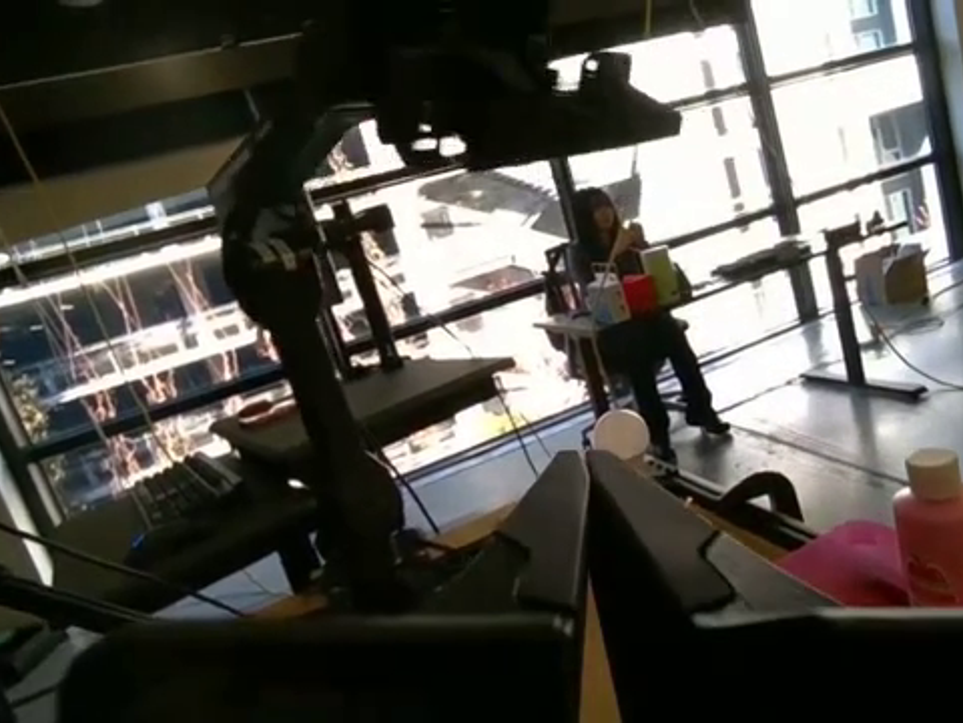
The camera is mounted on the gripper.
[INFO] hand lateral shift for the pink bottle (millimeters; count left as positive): -222
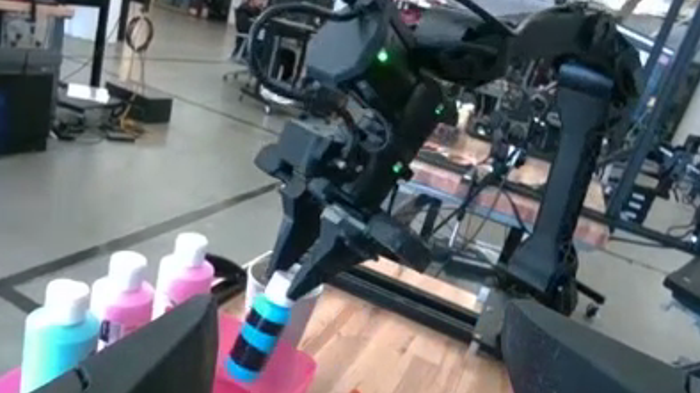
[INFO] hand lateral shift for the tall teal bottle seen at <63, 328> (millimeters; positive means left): 180
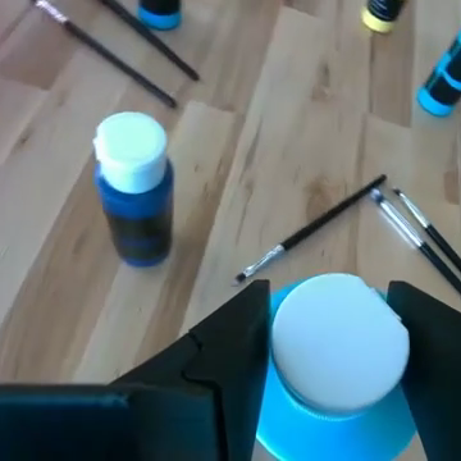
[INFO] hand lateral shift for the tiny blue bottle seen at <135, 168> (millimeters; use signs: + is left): 70
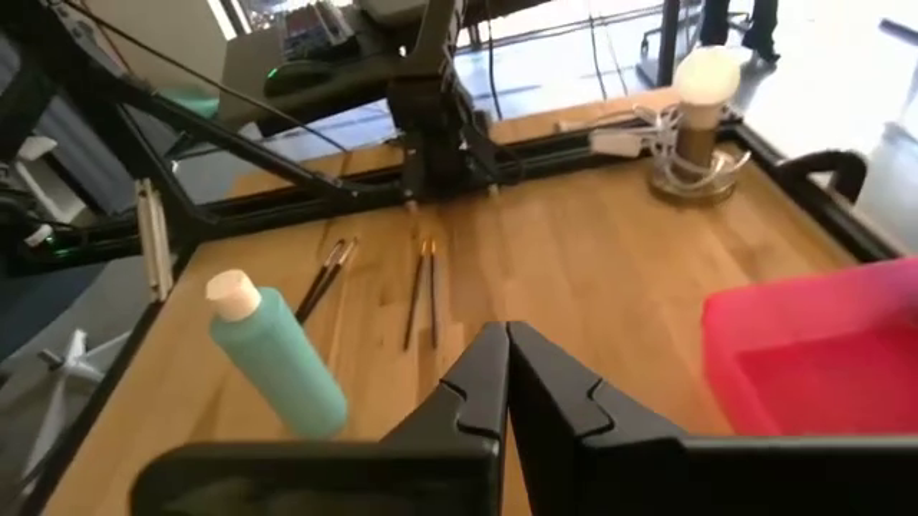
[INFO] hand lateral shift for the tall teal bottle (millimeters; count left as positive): 147
